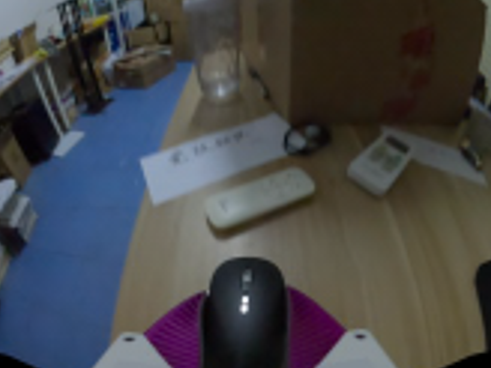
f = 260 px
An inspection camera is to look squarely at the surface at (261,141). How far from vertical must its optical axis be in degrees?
1 degree.
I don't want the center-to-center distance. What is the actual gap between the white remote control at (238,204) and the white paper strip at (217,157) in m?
0.035 m.
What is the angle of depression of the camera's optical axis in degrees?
46 degrees.
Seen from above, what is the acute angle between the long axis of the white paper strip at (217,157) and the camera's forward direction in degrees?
64 degrees.
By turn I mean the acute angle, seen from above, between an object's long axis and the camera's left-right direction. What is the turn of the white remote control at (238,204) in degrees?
24 degrees.
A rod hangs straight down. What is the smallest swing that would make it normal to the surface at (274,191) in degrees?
1 degree.
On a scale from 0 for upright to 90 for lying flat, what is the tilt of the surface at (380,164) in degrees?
88 degrees.
